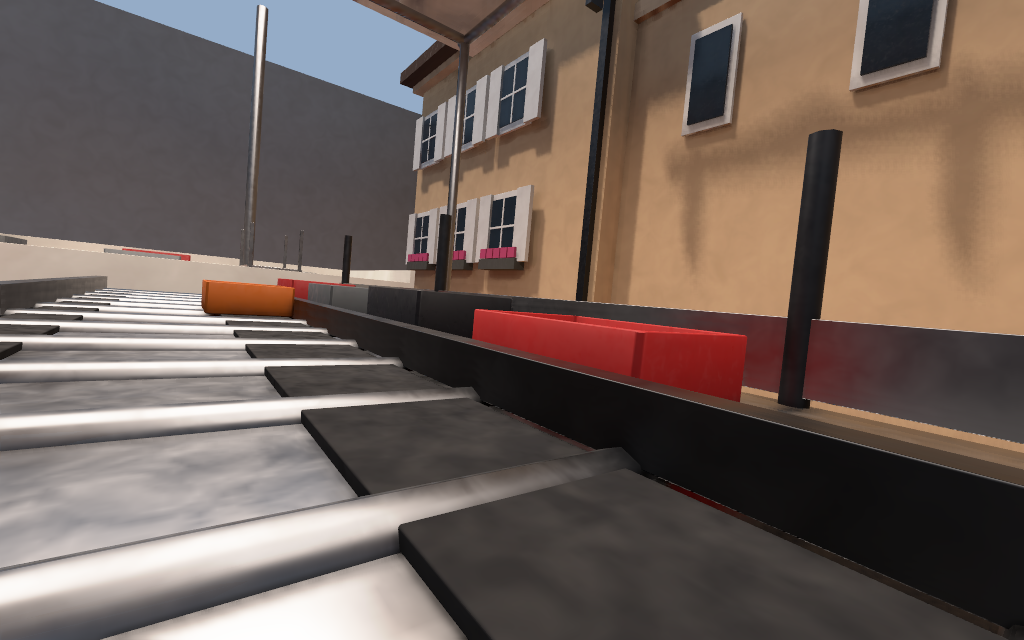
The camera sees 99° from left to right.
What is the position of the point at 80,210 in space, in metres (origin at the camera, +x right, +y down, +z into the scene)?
(-8.356, -2.120, 8.515)

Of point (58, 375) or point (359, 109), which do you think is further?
point (359, 109)

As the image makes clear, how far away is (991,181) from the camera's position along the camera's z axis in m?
3.325

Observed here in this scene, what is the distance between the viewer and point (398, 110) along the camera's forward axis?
39.461 ft

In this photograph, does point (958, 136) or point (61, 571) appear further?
point (958, 136)

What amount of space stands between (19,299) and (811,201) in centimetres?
205.2

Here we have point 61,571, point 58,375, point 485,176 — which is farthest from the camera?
point 485,176

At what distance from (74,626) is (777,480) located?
16.44 inches

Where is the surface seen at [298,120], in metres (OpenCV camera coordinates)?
(-5.149, -4.812, 10.605)

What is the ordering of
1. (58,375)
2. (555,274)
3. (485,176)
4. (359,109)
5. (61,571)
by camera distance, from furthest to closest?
1. (359,109)
2. (485,176)
3. (555,274)
4. (58,375)
5. (61,571)

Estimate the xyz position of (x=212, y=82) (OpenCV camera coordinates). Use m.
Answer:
(-6.507, -5.160, 9.553)

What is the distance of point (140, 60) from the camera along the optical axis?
28.982 feet

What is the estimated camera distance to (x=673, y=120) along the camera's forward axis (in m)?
5.542

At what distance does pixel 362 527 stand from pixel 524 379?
13.08 inches

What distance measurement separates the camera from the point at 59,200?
833.4 cm

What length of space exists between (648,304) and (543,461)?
18.396ft

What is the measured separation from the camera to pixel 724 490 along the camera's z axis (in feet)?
1.200

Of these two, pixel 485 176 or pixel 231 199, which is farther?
pixel 231 199

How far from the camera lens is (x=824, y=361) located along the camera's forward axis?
85.1 cm

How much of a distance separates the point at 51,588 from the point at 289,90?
1271.2 cm

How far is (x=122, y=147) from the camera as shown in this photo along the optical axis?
8791 mm

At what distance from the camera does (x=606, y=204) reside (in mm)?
6001

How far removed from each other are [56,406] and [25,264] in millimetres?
3387
